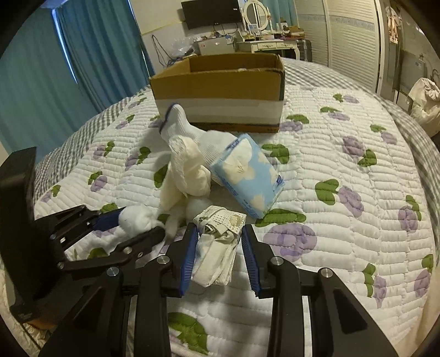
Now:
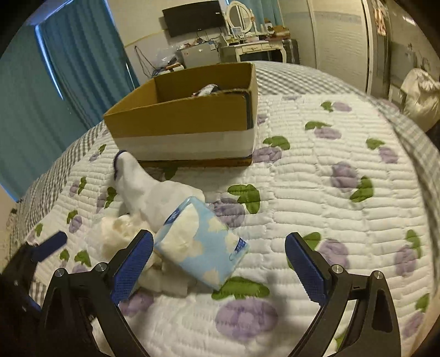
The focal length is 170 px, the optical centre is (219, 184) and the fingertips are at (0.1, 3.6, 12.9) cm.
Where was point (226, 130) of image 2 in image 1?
[260, 99]
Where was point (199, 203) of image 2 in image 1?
[251, 139]
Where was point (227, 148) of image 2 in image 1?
[260, 115]
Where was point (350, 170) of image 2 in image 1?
[357, 143]
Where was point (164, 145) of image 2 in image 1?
[204, 108]
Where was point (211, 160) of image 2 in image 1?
[244, 125]
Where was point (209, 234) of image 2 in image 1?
[259, 163]
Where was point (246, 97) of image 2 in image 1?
[281, 74]
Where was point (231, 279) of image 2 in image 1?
[271, 211]
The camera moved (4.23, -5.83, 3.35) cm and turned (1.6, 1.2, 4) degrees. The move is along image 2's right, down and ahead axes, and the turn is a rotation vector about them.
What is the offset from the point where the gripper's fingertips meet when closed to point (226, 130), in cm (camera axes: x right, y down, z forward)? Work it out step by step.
Same point in image 1: (260, 99)
Lens distortion: too large to triangulate
Depth by eye ≈ 19.1 cm
Right of the camera ≈ 0.8 cm
Down from the camera ≈ -6.3 cm
From the fingertips = (right, down, depth) − fingertips = (0.8, -6.3, 19.1) − (0.1, 3.6, 12.9) = (0.7, -9.9, 6.2) cm
Would the fingertips close on that exact spot? no
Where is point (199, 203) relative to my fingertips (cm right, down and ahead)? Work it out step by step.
Same point in image 1: (251, 139)
Lens distortion: small
With the camera's turn undone = (251, 139) rotated by (-1.6, -1.2, -4) degrees = (244, 142)
Shift in y = 142 − 203 = -61 px
Pixels from centre = 142 − 184 = -42 px
Depth = (focal length × move down − pixels from centre × move ahead) / shift = (170 × (-5.83) − (-42) × 3.35) / (-61) = (-991.1 − (-140.7)) / (-61) = -850.4 / (-61) = 13.9 cm
Right of the camera = (x − centre x) × depth / focal length = (199 − 219) × 13.9 / 170 = -1.6 cm
Down from the camera = (y − centre y) × depth / focal length = (203 − 184) × 13.9 / 170 = 1.6 cm
From the fingertips = (right, down, depth) − fingertips = (-1.6, 1.6, 13.9) − (0.1, 3.6, 12.9) = (-1.7, -2.0, 1.0) cm
Would the fingertips close on that exact spot? maybe
